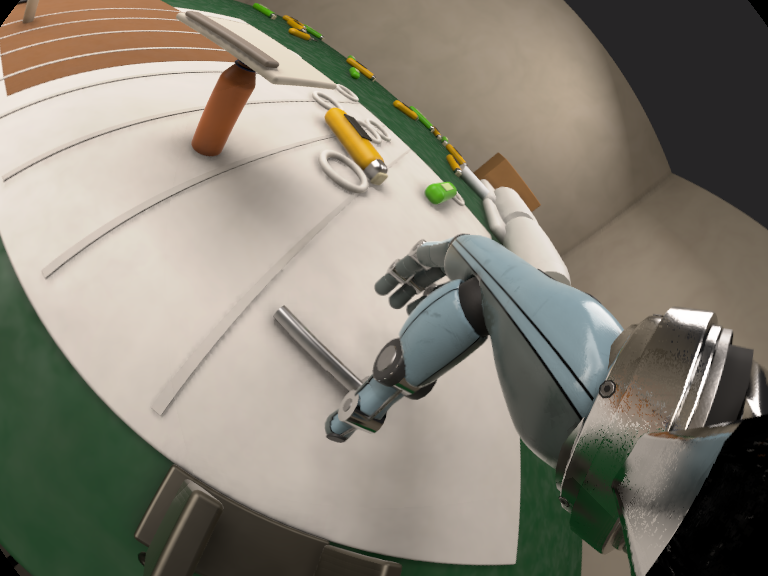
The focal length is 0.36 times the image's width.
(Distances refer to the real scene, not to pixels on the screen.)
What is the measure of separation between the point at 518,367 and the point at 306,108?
64.8 centimetres

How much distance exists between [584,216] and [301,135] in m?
2.86

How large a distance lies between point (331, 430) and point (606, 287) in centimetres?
251.9

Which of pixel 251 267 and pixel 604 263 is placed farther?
pixel 604 263

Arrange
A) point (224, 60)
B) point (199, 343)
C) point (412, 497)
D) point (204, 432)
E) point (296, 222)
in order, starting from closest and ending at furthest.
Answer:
1. point (204, 432)
2. point (199, 343)
3. point (412, 497)
4. point (296, 222)
5. point (224, 60)

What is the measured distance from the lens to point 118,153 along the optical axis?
165 mm

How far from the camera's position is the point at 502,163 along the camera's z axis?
5.278ft

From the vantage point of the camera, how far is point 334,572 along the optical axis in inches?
3.65

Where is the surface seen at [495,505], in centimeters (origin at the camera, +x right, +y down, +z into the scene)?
(14.5, 28.2, 26.6)

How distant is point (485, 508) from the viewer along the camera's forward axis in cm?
25.3

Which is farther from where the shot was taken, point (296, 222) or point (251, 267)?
point (296, 222)

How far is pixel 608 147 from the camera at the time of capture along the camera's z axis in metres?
1.79

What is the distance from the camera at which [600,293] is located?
6.032 feet

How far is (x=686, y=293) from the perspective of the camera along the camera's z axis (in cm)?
110.0

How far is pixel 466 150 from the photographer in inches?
88.29

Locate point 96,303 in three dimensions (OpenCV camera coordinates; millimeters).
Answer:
(-193, 10, 116)

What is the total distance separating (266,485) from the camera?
0.466 feet

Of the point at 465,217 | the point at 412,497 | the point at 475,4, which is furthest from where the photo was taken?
the point at 475,4

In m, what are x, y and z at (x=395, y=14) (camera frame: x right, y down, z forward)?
(0.100, -2.388, 1.610)

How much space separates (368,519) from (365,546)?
2.5 cm

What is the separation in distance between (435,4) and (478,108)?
107.4 cm

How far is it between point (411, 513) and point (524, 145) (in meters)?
2.69

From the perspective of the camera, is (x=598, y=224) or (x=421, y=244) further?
(x=598, y=224)
